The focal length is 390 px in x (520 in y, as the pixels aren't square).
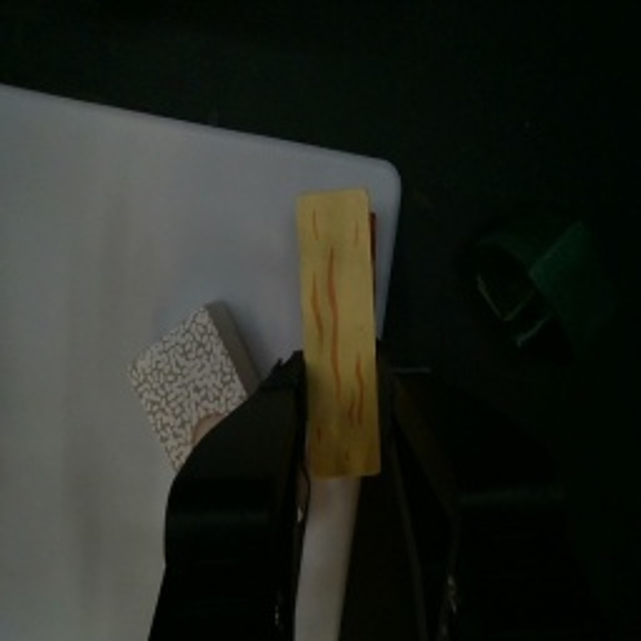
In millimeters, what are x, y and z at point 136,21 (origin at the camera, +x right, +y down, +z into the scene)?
(-83, -99, 173)

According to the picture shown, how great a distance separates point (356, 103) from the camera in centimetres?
16.8

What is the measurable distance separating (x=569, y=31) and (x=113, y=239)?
0.204 m

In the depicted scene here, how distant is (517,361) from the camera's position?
0.170 m

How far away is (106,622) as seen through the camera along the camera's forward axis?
0.190 m

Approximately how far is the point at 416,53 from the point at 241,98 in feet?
0.250

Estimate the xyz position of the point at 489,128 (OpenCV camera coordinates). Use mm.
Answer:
(70, -60, 164)

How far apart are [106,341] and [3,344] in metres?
0.052

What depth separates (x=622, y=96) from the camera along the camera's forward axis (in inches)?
6.23

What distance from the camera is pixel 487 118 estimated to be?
163 mm

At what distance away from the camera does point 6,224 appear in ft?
0.588

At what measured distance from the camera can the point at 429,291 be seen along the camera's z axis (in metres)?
0.171

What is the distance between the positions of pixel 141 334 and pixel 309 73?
0.114 metres

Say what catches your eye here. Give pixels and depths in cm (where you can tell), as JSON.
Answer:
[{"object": "egg", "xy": [341, 326]}, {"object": "white mat", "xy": [151, 226], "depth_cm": 17.2}, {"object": "white speckled block", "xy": [184, 389]}]

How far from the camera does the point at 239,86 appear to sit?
17.1 centimetres
